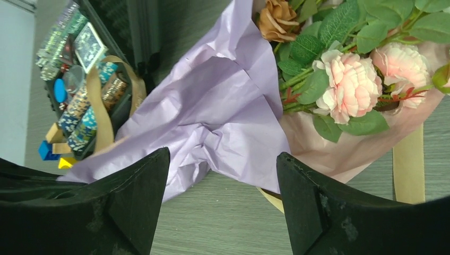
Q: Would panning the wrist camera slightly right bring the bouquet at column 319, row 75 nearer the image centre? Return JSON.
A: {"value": "yes"}
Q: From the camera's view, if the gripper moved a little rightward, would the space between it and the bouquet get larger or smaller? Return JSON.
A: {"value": "smaller"}
